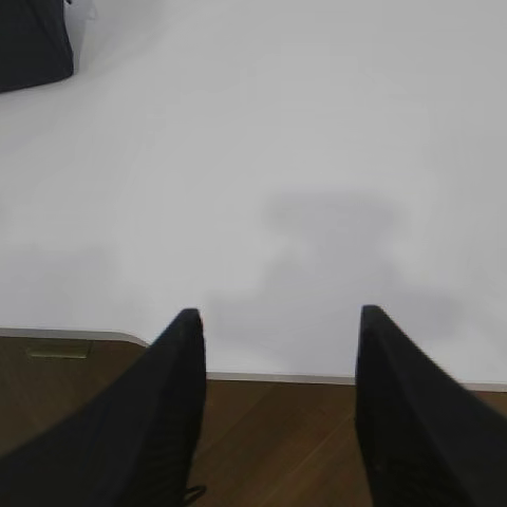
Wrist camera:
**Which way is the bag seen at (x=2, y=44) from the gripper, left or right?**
Hmm, left.

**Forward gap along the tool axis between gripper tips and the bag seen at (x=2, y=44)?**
14.7 in from the fingertips.

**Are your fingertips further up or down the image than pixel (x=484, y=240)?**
In the image, the fingertips appear further down.

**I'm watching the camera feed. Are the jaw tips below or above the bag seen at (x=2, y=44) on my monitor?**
The jaw tips appear below the bag seen at (x=2, y=44) in the frame.

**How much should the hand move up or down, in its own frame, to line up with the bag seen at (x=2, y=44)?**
You'd move 1.4 in up.

